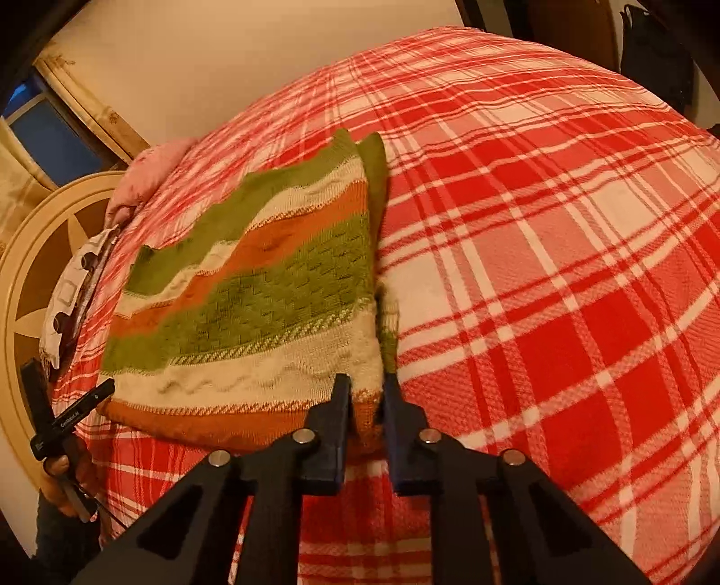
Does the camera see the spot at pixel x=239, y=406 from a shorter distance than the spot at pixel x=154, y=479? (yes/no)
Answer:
Yes
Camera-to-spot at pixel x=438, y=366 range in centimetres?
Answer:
I'd estimate 12.5 centimetres.
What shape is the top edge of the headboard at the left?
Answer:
The headboard's edge is curved, like an arch.
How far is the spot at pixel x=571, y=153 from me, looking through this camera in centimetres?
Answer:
It's about 15.2 centimetres away.
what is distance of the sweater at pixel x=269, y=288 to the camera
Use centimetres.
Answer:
15.9 centimetres or so.
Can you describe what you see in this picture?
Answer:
A folded knit garment with green, cream and orange stripes lies on a bed with a red and white plaid cover, in front of my black gripper, while a hand holds another black device at the left.
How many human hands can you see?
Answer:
One hand
